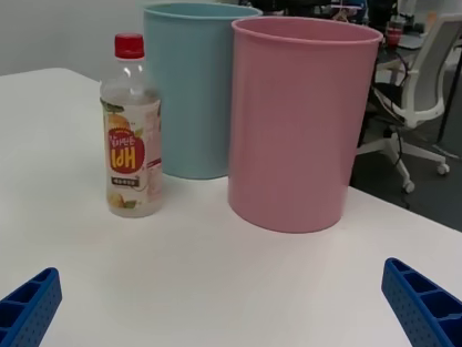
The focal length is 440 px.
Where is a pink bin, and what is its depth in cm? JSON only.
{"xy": [298, 106], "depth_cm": 44.0}
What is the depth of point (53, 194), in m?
0.56
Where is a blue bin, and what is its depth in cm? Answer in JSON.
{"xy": [191, 57], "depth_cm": 53.7}
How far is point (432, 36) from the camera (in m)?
2.06
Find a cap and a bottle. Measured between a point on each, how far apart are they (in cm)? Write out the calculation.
Cap: pixel (123, 44), depth ≈ 45.4 cm
Bottle: pixel (132, 111), depth ≈ 46.3 cm
Difference in the image plane ≈ 6.9 cm
Depth difference = 46.3 − 45.4 = 0.9 cm
Distance = √(difference in the image plane² + depth difference²) = √(6.9² + 0.9²) = 7.0 cm
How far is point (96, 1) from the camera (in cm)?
170.5
